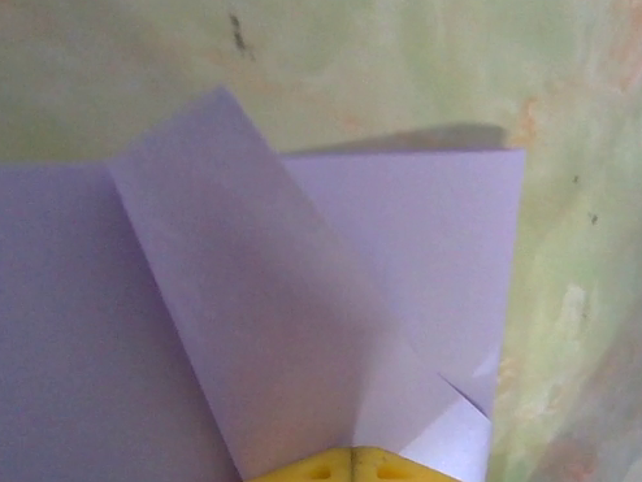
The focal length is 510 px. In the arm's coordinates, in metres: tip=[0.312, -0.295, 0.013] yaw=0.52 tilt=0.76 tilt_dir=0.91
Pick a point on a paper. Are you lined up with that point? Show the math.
Paper: pixel (74, 430)
Where the gripper would land if lowered straight down: (352, 441)
Error right in the image ≈ -0.046 m
Error up in the image ≈ 0.019 m
Image right, in the arm's axes = (cos(yaw), sin(yaw)) = (cos(0.52), sin(0.52)) = (0.868, 0.497)
Image up, in the arm's axes = (-sin(yaw), cos(yaw)) = (-0.497, 0.868)
Move = error right · image right + error up · image up = -0.046 · (0.868, 0.497) + 0.019 · (-0.497, 0.868) = (-0.049, -0.006) m
Target = tip + move = (0.312, -0.295) + (-0.049, -0.006) = (0.263, -0.301) m
Distance to move = √((-0.049)² + (-0.006)²) = 0.049 m
Lined up (within 0.02 m)? 0.049 ≥ 0.02, so no
